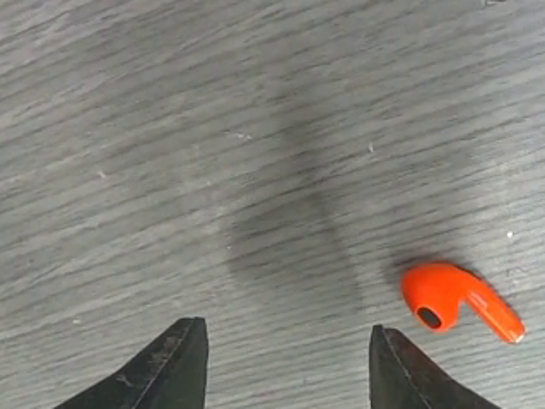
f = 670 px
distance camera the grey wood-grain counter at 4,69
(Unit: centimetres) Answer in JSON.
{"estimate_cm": 15.7}

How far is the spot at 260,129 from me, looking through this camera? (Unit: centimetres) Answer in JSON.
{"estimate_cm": 15.2}

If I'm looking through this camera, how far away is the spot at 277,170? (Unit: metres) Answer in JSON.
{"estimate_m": 0.155}

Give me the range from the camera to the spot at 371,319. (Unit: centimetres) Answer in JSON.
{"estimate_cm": 16.4}

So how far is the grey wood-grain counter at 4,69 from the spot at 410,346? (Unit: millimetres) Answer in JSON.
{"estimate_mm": 110}

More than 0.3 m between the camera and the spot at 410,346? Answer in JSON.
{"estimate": false}

